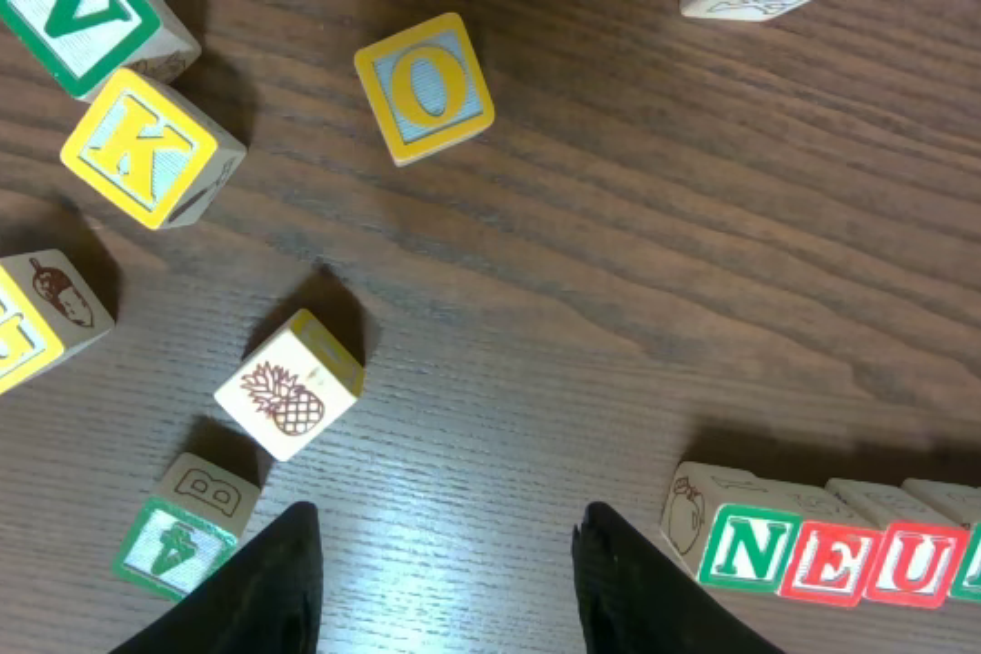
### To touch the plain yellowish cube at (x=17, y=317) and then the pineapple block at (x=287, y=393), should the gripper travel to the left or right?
Right.

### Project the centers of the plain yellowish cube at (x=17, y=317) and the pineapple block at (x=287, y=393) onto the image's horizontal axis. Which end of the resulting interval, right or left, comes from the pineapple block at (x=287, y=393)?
Right.

